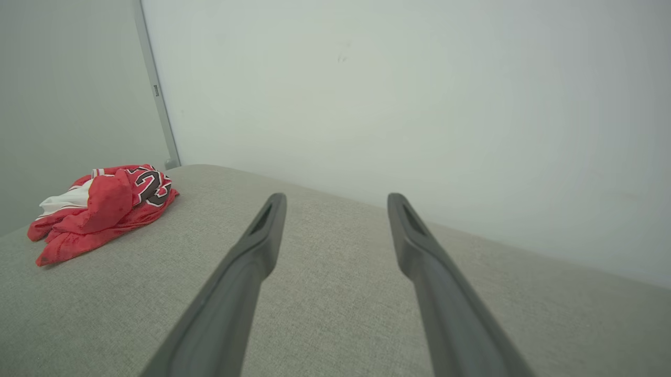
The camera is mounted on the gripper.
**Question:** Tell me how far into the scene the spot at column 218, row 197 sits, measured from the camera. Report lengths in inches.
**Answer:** 18.9 inches

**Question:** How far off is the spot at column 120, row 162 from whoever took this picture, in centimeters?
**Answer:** 83.4 centimeters

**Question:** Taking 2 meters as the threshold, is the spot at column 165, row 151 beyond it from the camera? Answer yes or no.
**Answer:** no

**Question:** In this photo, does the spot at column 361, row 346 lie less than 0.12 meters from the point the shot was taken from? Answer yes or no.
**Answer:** no

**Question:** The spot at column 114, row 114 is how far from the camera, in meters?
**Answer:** 0.786 meters

